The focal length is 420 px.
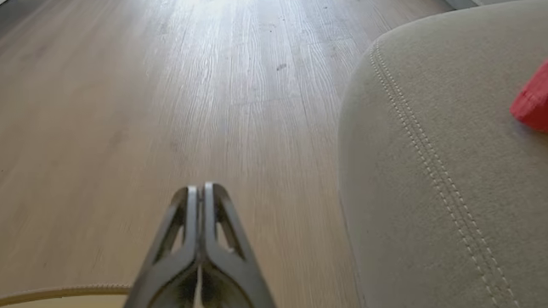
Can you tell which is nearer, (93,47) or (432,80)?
(432,80)

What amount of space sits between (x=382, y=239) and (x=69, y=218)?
0.642 m

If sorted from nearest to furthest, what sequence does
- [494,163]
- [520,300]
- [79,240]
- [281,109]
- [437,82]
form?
1. [520,300]
2. [494,163]
3. [437,82]
4. [79,240]
5. [281,109]

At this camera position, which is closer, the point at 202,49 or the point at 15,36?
the point at 202,49

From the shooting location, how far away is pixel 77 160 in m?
0.948

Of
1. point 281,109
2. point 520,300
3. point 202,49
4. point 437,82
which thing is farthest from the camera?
point 202,49

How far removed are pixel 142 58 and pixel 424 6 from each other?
904 mm

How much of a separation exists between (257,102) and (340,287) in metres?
0.536

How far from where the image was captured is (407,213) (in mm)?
348

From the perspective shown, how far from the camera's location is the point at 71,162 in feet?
3.098

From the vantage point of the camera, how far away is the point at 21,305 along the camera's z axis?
457 mm

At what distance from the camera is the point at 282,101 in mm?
1048

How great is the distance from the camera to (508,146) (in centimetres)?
30.8

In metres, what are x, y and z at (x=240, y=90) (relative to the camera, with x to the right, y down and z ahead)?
(-0.088, -0.167, 1.110)

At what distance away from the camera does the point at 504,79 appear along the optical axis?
0.363 metres

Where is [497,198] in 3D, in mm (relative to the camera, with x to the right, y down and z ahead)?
(133, 26, 283)

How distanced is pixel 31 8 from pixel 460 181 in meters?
2.434

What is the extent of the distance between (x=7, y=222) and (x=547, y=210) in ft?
2.932

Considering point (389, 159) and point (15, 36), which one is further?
point (15, 36)

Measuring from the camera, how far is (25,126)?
1.104 m

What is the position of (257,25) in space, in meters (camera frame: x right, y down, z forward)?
(-0.055, -0.438, 1.435)

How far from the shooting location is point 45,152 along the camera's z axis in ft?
3.259

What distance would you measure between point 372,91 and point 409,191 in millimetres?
143
